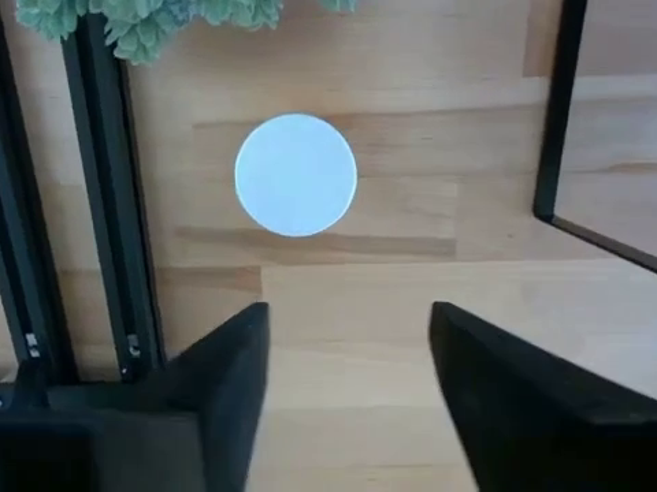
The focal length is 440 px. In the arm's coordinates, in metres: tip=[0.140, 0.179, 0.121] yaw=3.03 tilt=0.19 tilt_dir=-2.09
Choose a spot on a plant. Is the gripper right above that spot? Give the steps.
Plant: pixel (144, 21)
Going straight down, the gripper lands at: (305, 245)
Gap right in the image ≈ -0.055 m
Gap up in the image ≈ 0.083 m
Image right, in the arm's axes = (cos(yaw), sin(yaw)) = (cos(3.03), sin(3.03)) = (-0.994, 0.111)
Image up, in the arm's axes = (-sin(yaw), cos(yaw)) = (-0.111, -0.994)
Move = gap right × image right + gap up × image up = -0.055 × (-0.994, 0.111) + 0.083 × (-0.111, -0.994) = (0.045, -0.089) m
Goal = tip + move = (0.140, 0.179) + (0.045, -0.089) = (0.185, 0.090) m
Distance to move = √(0.045² + (-0.089)²) = 0.100 m
Lined up (within 0.02 m)? 0.100 ≥ 0.02, so no
